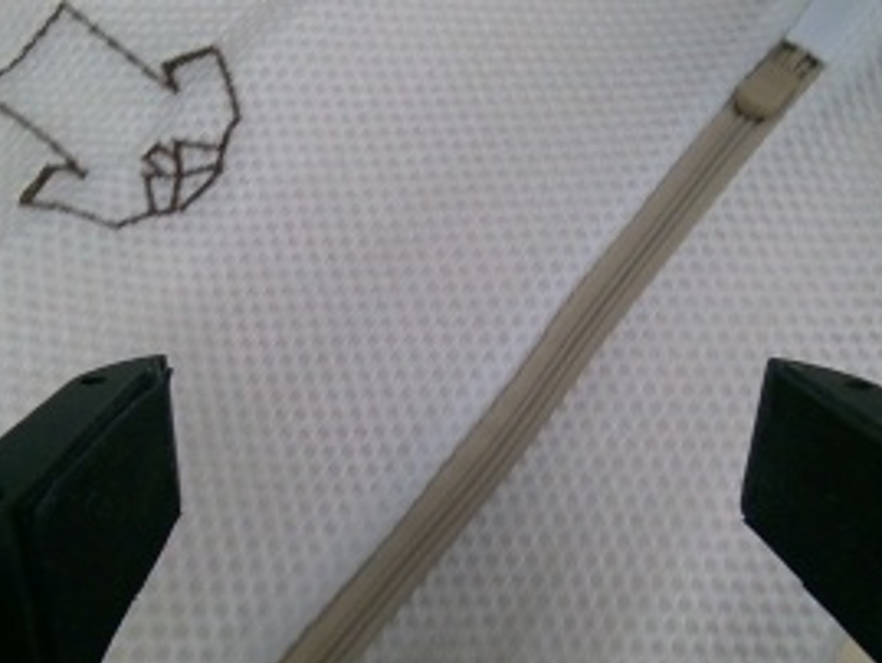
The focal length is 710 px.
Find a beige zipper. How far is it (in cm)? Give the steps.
Location: (473, 470)
Endpoints: (485, 414), (526, 447)
Span in the image = √((526 − 485)² + (447 − 414)²) = 53 px
True span ≈ 1.2 cm
Distance = focal length × true span / span in the image = 710 × 1.2 / 53 = 16.1 cm
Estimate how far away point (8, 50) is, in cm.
18.4
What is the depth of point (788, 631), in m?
0.147
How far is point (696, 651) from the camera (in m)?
0.146
